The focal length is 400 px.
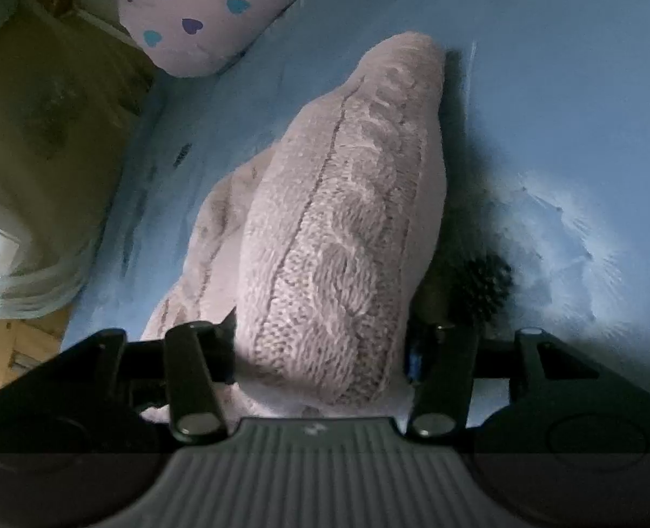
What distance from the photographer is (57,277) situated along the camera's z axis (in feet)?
2.96

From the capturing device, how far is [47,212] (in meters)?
0.92

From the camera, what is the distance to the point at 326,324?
10.8 centimetres

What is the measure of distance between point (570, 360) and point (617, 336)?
7.4 centimetres

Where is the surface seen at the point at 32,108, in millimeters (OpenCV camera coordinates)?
(-904, -443, 924)

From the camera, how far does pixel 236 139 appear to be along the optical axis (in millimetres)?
538

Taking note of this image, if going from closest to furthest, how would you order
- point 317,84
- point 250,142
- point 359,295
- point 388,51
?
1. point 359,295
2. point 388,51
3. point 317,84
4. point 250,142

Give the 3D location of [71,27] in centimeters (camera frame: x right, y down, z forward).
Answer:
(-94.1, -83.6, 106.8)

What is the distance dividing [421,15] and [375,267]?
0.30 m

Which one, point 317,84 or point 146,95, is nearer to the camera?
point 317,84

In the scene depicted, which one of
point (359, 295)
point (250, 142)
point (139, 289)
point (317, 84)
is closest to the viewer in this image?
point (359, 295)

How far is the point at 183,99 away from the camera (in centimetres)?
101.5

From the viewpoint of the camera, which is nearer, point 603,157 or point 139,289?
point 603,157

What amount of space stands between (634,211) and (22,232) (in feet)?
3.85

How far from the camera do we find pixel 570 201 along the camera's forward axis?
0.16 meters

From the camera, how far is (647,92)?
0.433ft

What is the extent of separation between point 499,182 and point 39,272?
1.07m

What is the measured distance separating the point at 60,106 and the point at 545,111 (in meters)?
1.34

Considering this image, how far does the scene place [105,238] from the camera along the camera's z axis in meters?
1.01

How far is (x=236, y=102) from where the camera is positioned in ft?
2.04

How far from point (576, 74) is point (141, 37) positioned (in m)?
0.81

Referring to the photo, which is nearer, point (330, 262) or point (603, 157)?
point (330, 262)

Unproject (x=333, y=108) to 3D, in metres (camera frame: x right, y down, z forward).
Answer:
(0.004, -0.064, 0.157)
